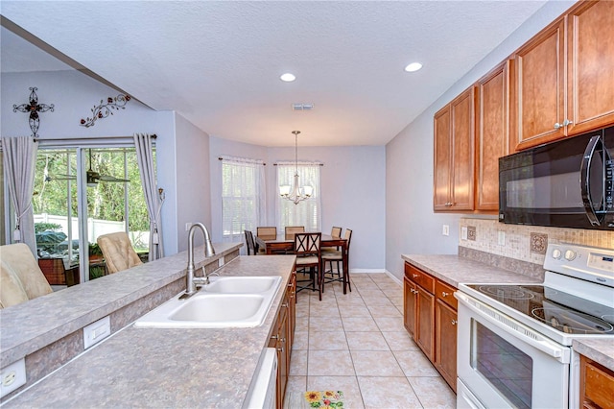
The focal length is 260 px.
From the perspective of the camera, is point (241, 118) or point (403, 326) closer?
point (403, 326)

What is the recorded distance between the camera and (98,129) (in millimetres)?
3166

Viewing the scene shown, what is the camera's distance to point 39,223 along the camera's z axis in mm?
3211

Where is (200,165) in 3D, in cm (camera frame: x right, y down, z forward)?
(-163, -60, 401)

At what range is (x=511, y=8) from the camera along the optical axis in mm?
1596

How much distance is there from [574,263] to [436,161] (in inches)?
51.7

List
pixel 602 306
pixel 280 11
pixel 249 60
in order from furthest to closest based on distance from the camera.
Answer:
pixel 249 60 → pixel 280 11 → pixel 602 306

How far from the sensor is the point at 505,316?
124 centimetres

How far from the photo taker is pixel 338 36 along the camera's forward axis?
1824 millimetres

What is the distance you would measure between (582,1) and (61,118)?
15.2 feet

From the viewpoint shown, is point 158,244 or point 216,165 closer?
point 158,244

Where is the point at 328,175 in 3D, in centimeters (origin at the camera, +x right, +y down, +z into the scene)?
(44, -60, 535)

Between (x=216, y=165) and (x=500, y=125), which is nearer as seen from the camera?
(x=500, y=125)

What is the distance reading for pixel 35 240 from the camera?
318cm

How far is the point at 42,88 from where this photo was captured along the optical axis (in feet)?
10.3

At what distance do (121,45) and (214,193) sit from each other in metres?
2.89

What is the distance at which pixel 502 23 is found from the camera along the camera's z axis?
1.73 m

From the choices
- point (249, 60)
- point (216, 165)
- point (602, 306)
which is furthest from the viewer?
point (216, 165)

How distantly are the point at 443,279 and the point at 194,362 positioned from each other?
5.44 feet

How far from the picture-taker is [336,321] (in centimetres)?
312

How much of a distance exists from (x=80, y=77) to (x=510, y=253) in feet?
15.7

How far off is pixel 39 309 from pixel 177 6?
5.51 feet

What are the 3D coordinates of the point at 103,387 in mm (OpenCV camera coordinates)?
(-590, 529, 754)
